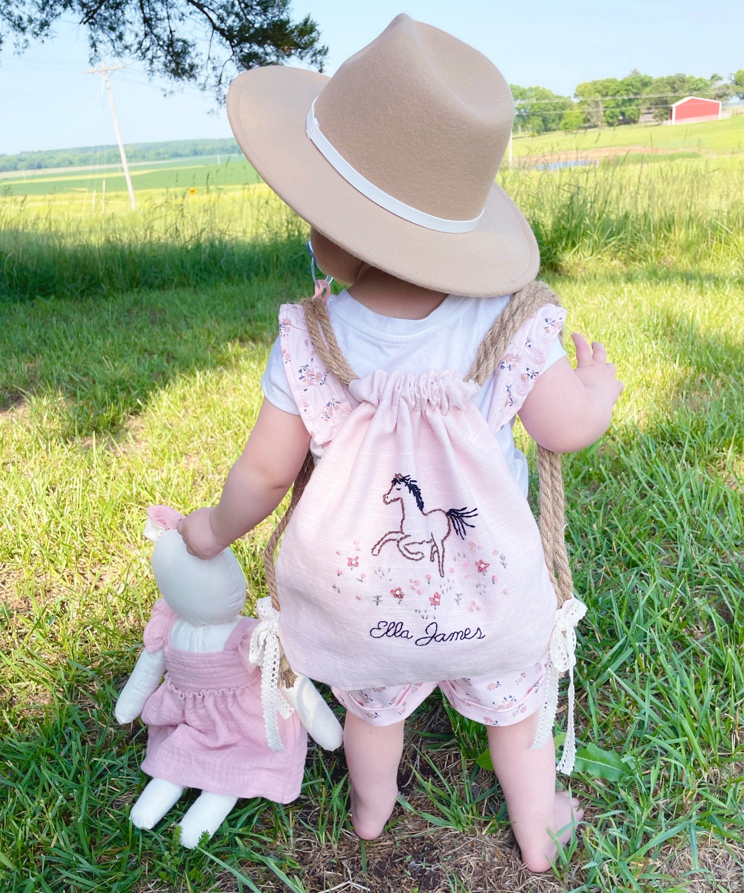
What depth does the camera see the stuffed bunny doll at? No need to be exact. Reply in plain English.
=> The camera is separated from the stuffed bunny doll by 126 centimeters.
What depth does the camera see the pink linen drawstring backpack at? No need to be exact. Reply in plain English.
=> The camera is separated from the pink linen drawstring backpack by 102 centimeters.
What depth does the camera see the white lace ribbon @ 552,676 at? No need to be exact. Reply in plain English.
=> The camera is separated from the white lace ribbon @ 552,676 by 114 centimeters.
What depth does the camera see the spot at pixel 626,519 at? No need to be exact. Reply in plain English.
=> The camera is separated from the spot at pixel 626,519 by 167 centimeters.
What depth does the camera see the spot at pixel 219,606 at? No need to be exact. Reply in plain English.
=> The camera is separated from the spot at pixel 219,606 by 124 centimeters.
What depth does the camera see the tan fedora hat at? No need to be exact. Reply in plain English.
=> The camera is separated from the tan fedora hat by 100 centimeters.
